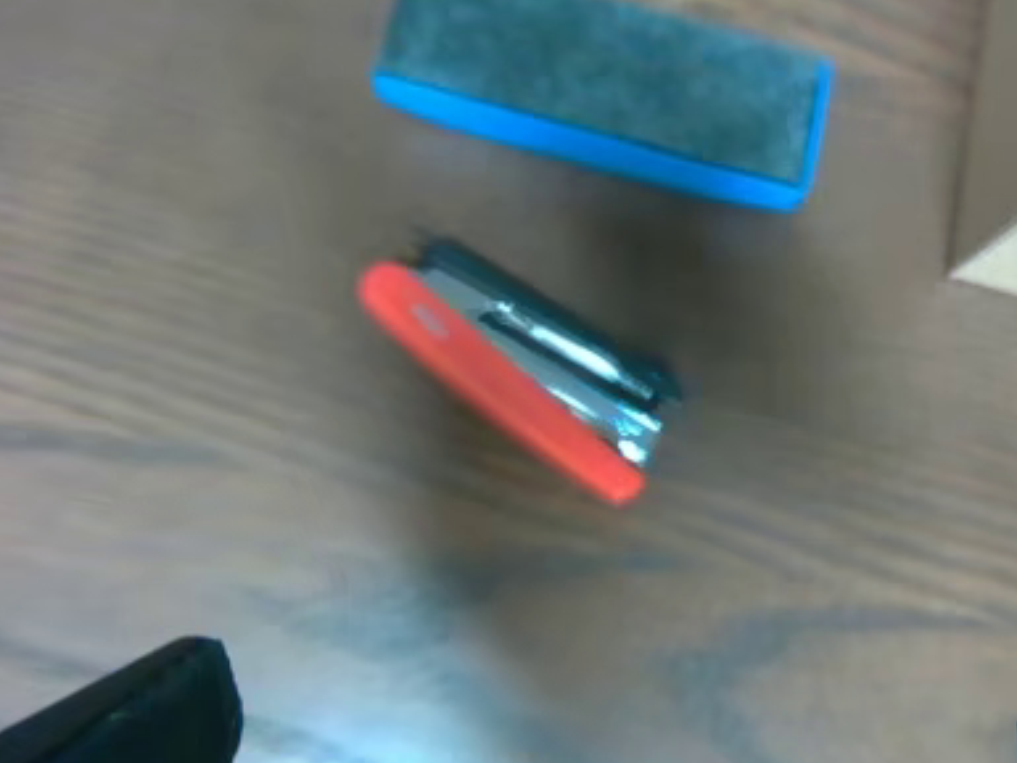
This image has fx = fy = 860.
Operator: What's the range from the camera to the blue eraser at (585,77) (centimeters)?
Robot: 27.6 cm
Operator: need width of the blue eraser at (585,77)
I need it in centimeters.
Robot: 5.5 cm
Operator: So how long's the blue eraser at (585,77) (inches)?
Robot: 5.7 in
